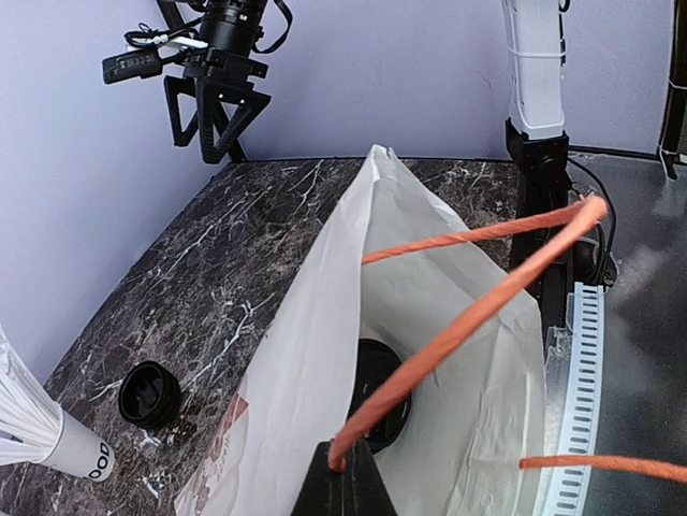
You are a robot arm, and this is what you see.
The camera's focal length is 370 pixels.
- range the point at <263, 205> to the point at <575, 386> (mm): 607
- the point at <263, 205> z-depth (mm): 711
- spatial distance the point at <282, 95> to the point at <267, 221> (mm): 329
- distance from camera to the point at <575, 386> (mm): 305
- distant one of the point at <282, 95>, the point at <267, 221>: point at <282, 95>
